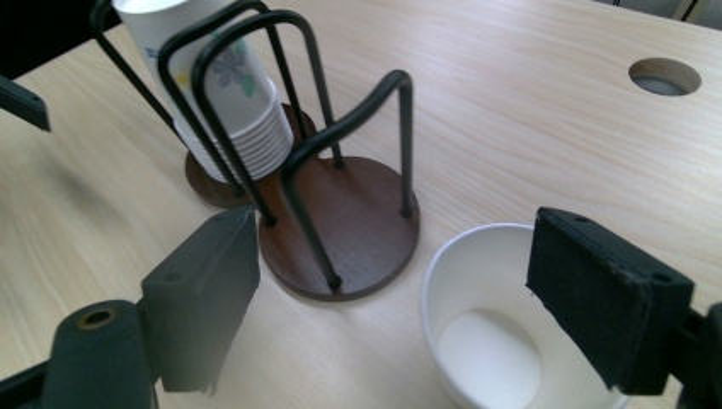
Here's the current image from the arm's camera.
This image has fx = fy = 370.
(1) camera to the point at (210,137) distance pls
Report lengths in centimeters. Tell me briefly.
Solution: Close to 23.0 cm.
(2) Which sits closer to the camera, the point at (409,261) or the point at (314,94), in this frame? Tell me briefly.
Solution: Closer: the point at (409,261)
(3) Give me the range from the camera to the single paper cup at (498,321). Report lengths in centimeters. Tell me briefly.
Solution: Its depth is about 20.4 cm.
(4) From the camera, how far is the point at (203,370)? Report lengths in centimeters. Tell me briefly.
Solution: It's 6.8 cm away.
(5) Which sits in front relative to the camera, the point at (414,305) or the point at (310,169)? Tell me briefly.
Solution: Pretty sure it's the point at (414,305).
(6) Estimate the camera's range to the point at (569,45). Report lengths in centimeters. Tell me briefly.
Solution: Roughly 33.4 cm from the viewpoint.
